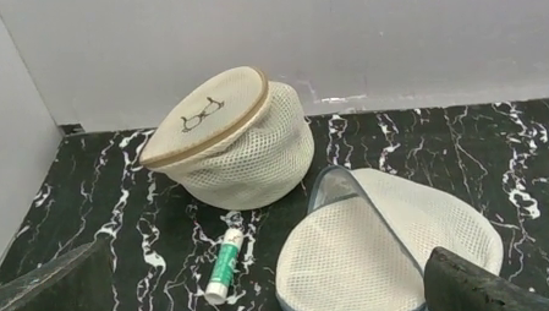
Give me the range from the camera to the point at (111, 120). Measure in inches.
Its depth is about 30.0 in.
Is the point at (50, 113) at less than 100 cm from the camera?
yes
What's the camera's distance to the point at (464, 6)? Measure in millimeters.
The point at (464, 6) sits about 638 mm away.
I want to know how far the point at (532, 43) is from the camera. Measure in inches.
I'd say 26.0 in.
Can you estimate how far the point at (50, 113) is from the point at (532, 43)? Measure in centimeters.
Around 65.1 cm, point to point.
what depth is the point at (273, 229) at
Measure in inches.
Looks like 21.9 in.
